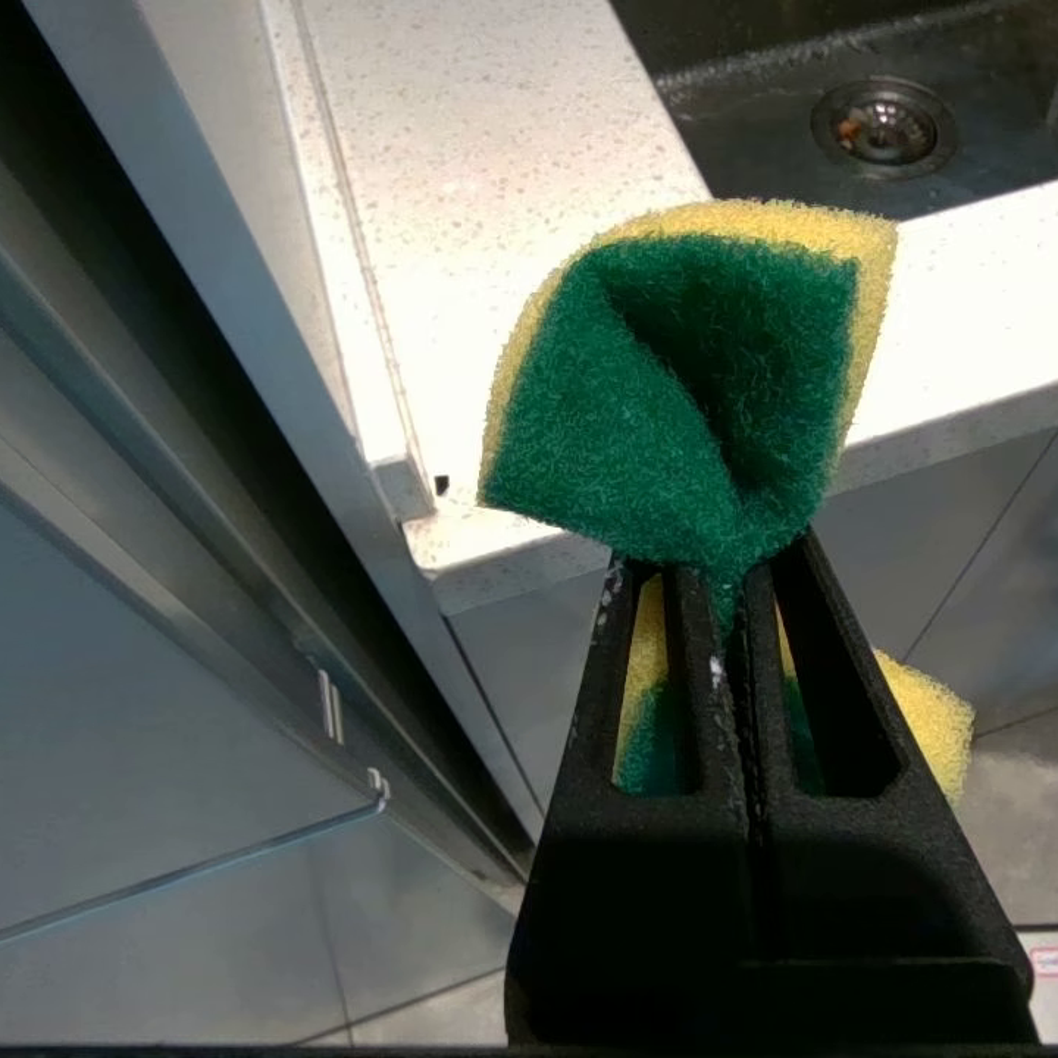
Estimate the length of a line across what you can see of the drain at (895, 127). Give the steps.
Real span ≈ 11.8 cm
Edges: (811, 127), (955, 127)
Span in the image = 955 - 811 = 144 px
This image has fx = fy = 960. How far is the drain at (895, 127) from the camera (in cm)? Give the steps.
Depth = focal length · real span / span in the image = 960 · 11.8 / 144 = 78.7 cm
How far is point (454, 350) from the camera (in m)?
0.383
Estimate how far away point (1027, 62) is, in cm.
81.4
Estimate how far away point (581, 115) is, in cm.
43.9
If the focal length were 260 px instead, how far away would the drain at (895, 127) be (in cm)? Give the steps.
Depth = focal length · real span / span in the image = 260 · 11.8 / 144 = 21.3 cm
